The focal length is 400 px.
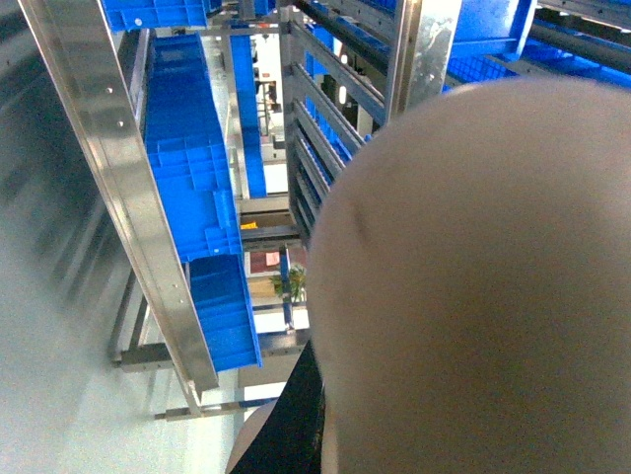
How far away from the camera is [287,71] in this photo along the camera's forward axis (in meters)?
1.730

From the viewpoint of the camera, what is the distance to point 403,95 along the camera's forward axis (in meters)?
0.716

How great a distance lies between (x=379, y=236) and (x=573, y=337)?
0.029m

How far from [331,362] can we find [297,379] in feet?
0.066

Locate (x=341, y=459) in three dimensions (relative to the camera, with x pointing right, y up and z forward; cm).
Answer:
(0.3, -3.6, 6.6)

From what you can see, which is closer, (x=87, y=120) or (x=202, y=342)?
(x=87, y=120)

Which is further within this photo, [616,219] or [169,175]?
[169,175]

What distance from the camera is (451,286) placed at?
0.175 feet

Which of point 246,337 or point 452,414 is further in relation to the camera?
point 246,337

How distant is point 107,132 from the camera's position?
0.681 metres

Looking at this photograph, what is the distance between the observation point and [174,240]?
86.6 centimetres

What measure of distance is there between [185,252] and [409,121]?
96.4 cm

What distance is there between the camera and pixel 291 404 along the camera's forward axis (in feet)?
0.259

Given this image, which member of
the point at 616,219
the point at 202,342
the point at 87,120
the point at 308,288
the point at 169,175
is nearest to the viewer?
the point at 616,219

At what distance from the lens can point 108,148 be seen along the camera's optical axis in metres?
0.698

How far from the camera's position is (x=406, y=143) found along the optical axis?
2.45 inches

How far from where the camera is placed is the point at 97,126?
671 mm

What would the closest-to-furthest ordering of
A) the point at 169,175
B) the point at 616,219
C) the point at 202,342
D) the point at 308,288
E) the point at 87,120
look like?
the point at 616,219, the point at 308,288, the point at 87,120, the point at 169,175, the point at 202,342

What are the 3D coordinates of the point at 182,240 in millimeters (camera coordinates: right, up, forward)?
(-338, 15, 943)

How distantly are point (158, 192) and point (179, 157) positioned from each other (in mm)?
86

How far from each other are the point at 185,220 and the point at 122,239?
0.465 ft

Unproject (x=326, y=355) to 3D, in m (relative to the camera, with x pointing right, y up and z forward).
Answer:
(0.000, -0.019, 0.068)
